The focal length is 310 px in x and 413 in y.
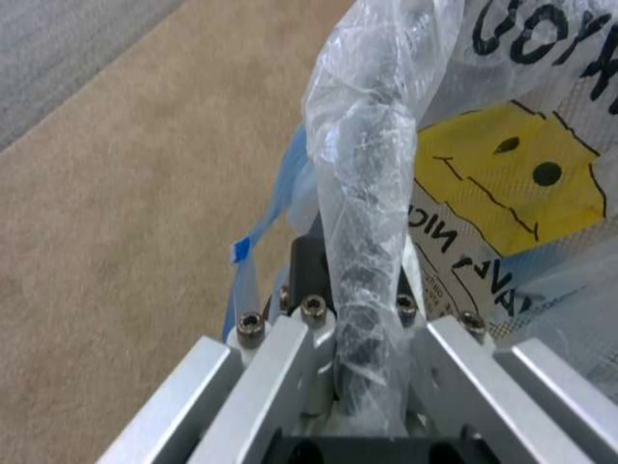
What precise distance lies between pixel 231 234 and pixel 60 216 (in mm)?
266

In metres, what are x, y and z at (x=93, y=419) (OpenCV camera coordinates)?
(-0.262, 0.172, 0.375)

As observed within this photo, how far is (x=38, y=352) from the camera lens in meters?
0.399

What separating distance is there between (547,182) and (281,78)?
2.129 ft

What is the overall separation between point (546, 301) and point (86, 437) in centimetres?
47.3

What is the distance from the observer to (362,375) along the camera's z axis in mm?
94

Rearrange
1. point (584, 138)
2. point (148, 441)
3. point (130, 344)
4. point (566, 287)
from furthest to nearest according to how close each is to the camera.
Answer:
point (130, 344) → point (566, 287) → point (584, 138) → point (148, 441)

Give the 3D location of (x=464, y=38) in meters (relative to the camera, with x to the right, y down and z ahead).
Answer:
(0.076, -0.070, 0.154)

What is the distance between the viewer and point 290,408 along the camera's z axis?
8.0 cm

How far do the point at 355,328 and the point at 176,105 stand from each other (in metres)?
0.658

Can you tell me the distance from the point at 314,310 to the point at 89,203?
54.8cm

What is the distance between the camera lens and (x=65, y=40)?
2.323ft

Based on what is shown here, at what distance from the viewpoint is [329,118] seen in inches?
4.33

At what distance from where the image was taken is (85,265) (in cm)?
46.1

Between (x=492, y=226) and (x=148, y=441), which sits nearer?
(x=148, y=441)

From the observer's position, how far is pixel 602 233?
0.575 ft

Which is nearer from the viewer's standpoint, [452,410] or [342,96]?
[452,410]

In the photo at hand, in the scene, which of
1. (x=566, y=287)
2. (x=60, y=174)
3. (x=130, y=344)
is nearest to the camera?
(x=566, y=287)

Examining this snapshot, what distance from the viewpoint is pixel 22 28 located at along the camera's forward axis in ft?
2.335

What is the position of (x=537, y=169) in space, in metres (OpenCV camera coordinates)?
(0.134, -0.027, 0.185)

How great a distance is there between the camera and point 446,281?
0.857 feet

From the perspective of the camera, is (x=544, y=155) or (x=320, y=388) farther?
(x=544, y=155)

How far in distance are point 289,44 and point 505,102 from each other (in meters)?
0.742
